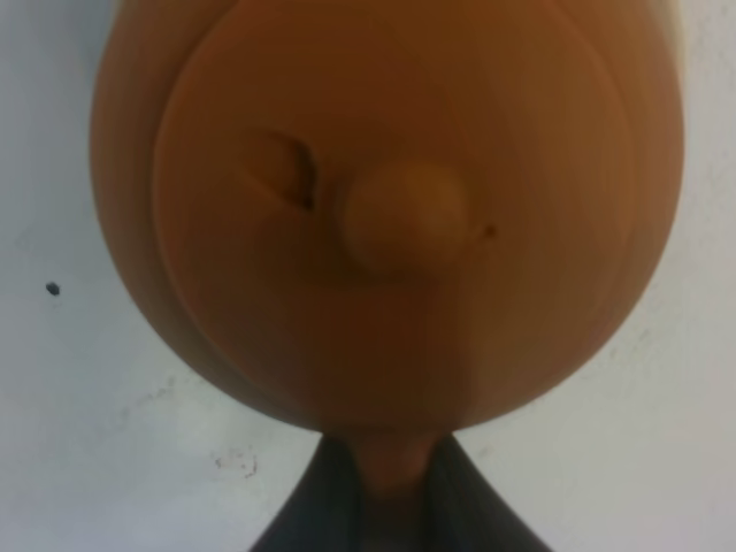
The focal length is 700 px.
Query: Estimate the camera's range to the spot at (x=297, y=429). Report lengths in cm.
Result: It's about 18.2cm away.
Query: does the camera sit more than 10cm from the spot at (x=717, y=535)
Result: Yes
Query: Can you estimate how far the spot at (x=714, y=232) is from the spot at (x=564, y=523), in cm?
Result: It comes to 9.2cm.
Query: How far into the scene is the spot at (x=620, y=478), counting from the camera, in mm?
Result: Maybe 190mm.
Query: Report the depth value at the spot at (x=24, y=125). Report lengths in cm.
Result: Looks like 15.1cm.
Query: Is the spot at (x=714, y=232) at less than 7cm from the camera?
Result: No
